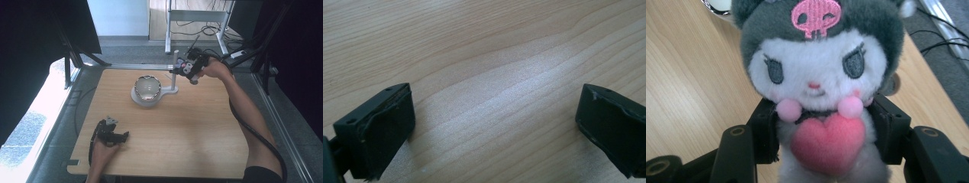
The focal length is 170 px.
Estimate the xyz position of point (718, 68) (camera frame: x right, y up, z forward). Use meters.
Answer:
(-0.156, 0.040, 0.289)

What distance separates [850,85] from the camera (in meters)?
0.068

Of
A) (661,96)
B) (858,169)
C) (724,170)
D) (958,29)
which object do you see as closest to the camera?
(724,170)

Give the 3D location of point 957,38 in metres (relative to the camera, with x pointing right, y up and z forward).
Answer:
(0.903, 0.318, 0.992)

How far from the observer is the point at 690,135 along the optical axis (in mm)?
282

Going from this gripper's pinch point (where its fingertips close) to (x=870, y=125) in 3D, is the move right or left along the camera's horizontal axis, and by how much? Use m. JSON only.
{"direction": "right", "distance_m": 0.023}

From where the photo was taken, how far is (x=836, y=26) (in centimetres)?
6.2

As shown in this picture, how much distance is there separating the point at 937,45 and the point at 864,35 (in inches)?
48.25

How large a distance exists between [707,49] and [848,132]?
1.006 ft

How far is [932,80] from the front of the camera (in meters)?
0.312

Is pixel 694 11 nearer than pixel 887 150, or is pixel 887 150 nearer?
pixel 887 150

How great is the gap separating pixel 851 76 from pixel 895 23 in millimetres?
25

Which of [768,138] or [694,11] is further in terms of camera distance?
[694,11]

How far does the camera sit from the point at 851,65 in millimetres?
66

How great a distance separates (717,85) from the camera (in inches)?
11.32

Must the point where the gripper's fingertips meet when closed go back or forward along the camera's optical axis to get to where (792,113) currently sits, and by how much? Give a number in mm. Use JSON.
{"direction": "back", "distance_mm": 40}

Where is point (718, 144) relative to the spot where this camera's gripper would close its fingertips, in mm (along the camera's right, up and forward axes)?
(-163, -85, 172)

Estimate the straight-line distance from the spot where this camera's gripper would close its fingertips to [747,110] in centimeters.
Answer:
21.1

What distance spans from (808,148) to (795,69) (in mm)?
33

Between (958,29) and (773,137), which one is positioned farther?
(958,29)

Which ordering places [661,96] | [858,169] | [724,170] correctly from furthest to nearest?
[661,96]
[858,169]
[724,170]

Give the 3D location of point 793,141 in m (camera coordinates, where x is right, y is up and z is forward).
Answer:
(-0.006, -0.022, 0.072)

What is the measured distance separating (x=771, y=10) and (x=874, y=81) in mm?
51

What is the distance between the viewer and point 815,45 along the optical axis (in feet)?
0.209

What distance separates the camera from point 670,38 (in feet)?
0.939

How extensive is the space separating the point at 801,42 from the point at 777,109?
0.031 m

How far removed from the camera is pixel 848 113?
6.9 cm
